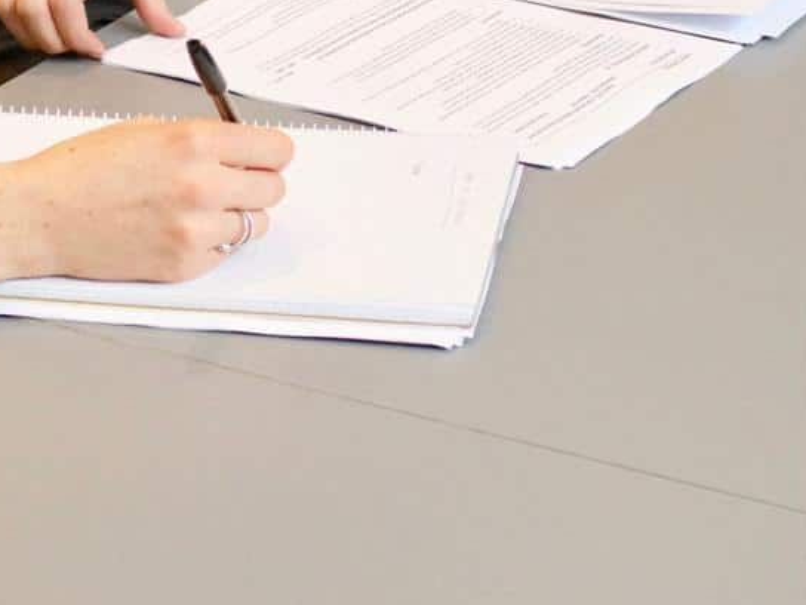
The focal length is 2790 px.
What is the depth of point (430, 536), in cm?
102.5
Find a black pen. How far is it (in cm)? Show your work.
Pixel: (211, 79)
Opposite edges: (190, 39), (237, 123)
Apparent span = √((237 - 190)² + (123 - 39)²) = 96 px
True span ≈ 4.3 cm
Depth = focal length · true span / apparent span = 2790 · 4.3 / 96 = 125.0 cm
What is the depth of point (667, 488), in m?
1.048
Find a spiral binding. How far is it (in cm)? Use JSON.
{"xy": [154, 116], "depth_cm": 132.3}
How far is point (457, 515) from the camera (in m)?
1.036
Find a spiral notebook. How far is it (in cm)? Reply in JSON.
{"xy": [314, 246], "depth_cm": 118.3}
